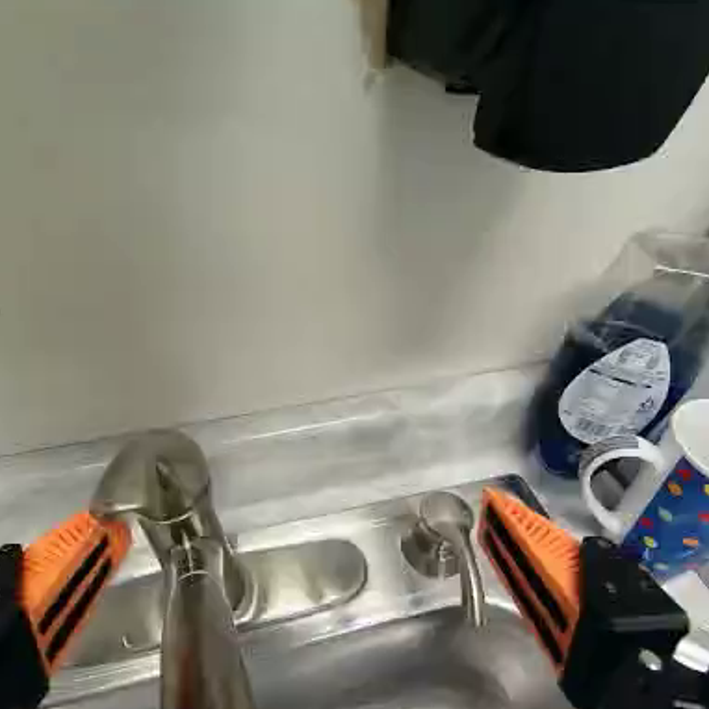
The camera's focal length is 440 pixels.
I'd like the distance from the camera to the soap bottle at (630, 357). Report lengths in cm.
31.3
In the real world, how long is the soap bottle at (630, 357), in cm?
21.3
